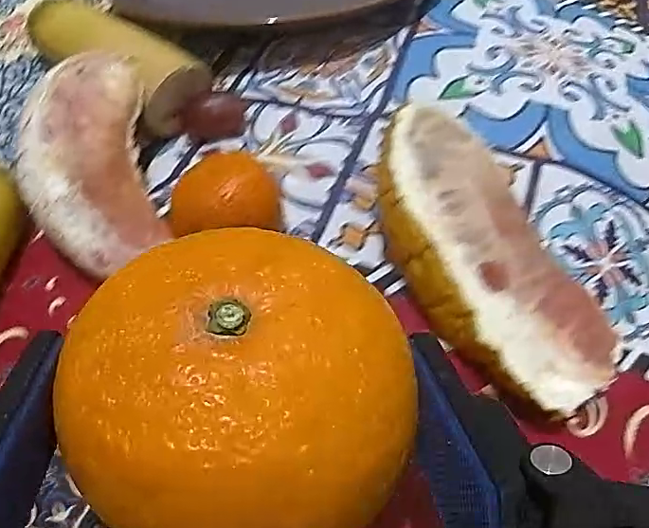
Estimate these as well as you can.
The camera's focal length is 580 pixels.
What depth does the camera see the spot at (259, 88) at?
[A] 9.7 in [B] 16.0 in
A
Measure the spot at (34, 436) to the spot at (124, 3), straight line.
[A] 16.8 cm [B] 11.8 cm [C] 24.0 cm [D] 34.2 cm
C
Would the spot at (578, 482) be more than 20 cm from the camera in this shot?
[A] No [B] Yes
A
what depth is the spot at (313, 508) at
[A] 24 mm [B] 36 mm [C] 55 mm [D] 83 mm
D
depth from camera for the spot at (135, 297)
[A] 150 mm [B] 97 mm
B
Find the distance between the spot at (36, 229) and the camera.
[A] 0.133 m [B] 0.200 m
B
